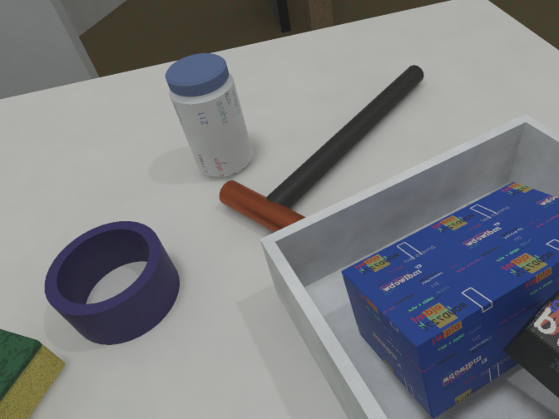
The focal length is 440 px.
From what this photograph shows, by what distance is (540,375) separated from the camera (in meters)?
0.23

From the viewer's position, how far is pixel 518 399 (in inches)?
11.21

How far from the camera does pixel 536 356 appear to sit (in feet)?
0.73

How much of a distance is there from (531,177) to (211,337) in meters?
0.32

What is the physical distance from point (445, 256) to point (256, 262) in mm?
179

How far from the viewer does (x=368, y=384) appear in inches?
12.19

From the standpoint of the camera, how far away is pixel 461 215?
32.2 centimetres

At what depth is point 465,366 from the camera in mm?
253

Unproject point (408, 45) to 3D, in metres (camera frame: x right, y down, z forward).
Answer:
(0.191, -0.244, 0.640)

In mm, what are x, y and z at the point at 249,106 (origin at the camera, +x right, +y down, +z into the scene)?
(-41, -138, 591)

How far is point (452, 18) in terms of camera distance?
26.64 inches

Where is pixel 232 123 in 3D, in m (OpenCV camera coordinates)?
(-0.048, -0.088, 0.454)

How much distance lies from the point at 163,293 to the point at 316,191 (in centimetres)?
18.3

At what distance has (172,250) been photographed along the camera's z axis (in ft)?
1.43

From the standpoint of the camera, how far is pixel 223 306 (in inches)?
14.97

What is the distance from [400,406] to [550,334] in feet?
0.41
